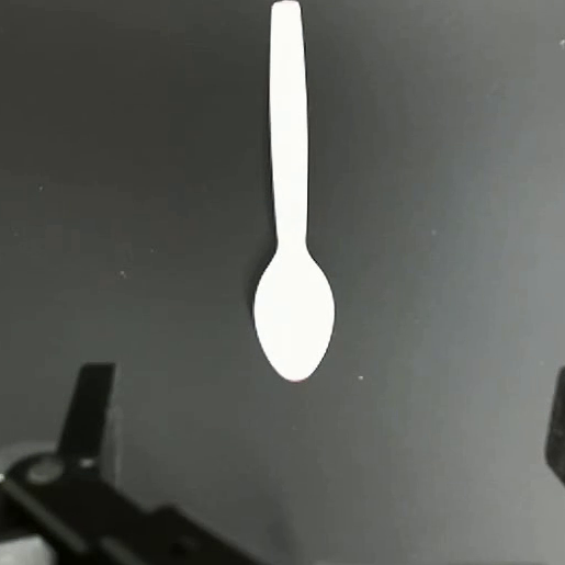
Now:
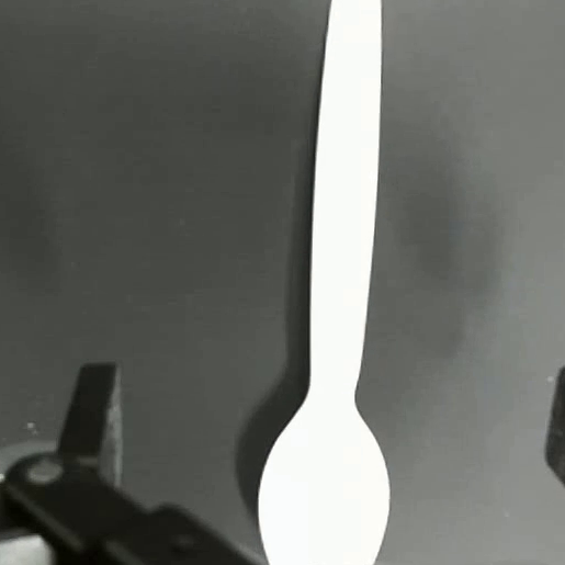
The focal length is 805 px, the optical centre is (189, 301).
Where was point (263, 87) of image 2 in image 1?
[238, 66]
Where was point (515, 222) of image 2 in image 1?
[399, 135]
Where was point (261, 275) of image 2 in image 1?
[248, 177]
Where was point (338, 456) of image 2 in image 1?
[302, 285]
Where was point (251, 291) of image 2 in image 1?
[243, 187]
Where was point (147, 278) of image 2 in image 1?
[182, 182]
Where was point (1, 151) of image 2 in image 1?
[95, 115]
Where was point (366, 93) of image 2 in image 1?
[298, 66]
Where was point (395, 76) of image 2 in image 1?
[315, 54]
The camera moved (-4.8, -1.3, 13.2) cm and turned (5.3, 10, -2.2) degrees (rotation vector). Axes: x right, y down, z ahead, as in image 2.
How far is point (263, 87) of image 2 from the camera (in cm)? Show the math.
In image 1: (238, 66)
Lens distortion: small
Without the rotation = (238, 66) rotated by (-5.3, -10, 2.2) degrees = (105, 144)
Disparity in x = 105 − 263 = -158 px
Pixels from centre = 105 − 189 = -84 px
Depth = (focal length × move right − pixels from centre × move ahead) ÷ disparity = (805 × (-4.8) − (-84) × 13.2) ÷ (-158) = (-3864 − (-1108.8)) ÷ (-158) = -2755.2 ÷ (-158) = 17.4 cm
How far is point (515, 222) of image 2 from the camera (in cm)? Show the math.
In image 1: (399, 135)
Lens distortion: small
Without the rotation = (399, 135) rotated by (-5.3, -10, 2.2) degrees = (257, 220)
Disparity in x = 257 − 515 = -258 px
Pixels from centre = 257 − 189 = 68 px
Depth = (focal length × move right − pixels from centre × move ahead) ÷ disparity = (805 × (-4.8) − 68 × 13.2) ÷ (-258) = (-3864 − 897.6) ÷ (-258) = -4761.6 ÷ (-258) = 18.5 cm
